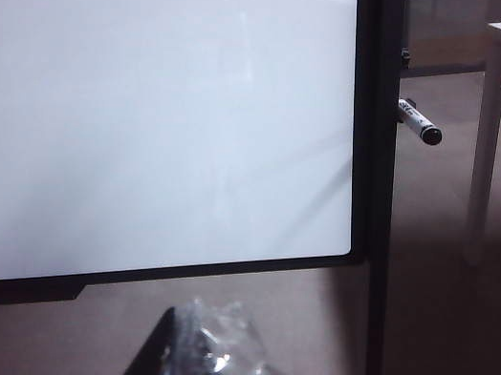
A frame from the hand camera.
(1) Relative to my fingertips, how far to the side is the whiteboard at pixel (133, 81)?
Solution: left by 0.084 m
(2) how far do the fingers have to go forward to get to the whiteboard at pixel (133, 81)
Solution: 0.327 m
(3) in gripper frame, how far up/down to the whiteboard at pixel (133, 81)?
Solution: down by 0.086 m
